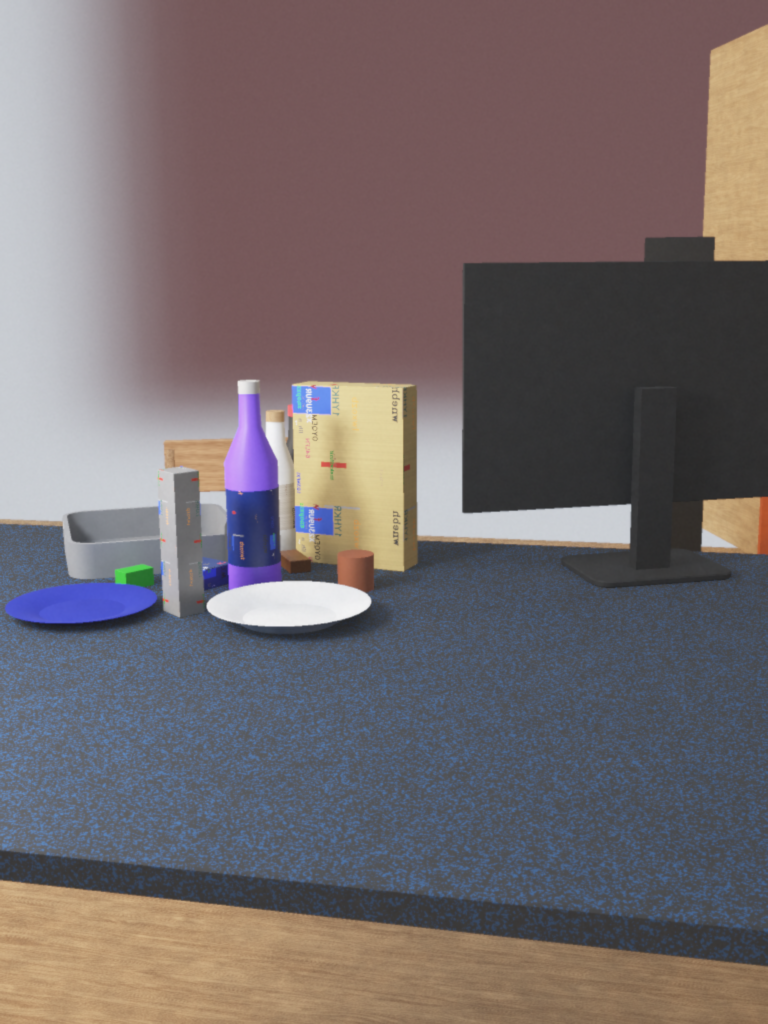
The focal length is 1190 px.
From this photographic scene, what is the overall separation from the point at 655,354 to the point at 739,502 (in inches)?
177.00

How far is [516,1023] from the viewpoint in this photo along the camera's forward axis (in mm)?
2253

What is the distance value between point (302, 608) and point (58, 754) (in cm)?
52.3

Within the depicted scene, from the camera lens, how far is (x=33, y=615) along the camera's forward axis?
5.181 feet

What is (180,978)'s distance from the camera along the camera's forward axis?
240.8 centimetres

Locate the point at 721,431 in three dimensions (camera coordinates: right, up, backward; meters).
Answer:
(0.509, 0.121, -1.795)

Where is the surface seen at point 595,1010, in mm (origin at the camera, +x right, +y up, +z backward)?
(407, -959, -2290)

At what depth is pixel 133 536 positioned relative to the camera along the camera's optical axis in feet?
6.771

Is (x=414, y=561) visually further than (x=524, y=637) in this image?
Yes

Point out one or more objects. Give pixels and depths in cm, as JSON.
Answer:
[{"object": "box", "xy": [181, 541], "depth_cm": 157.3}]

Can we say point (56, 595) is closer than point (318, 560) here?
Yes

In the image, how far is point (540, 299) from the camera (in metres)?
1.693

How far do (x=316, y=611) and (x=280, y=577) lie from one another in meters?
0.148

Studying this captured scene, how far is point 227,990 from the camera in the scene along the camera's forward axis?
2.366 meters

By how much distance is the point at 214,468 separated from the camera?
13.144ft

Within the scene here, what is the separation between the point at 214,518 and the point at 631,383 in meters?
0.765

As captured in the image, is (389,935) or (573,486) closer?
(573,486)

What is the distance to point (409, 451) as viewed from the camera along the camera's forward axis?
5.928 ft
